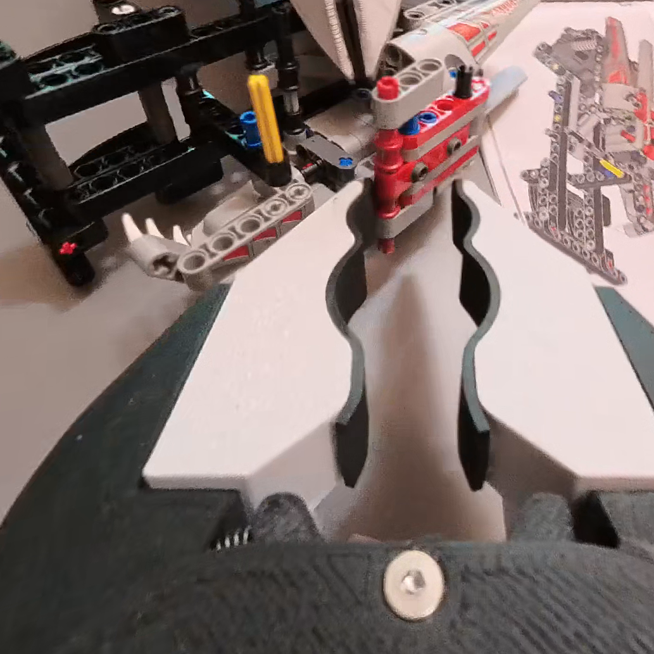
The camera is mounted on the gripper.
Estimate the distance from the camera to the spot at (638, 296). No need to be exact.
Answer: Maybe 7 in.
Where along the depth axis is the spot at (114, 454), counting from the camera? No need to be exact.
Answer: Maybe 3 in.
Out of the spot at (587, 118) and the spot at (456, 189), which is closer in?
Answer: The nearer one is the spot at (456, 189).
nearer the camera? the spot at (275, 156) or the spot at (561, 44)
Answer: It looks like the spot at (275, 156) is nearer.
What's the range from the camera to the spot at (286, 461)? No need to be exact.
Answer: Close to 3 in.
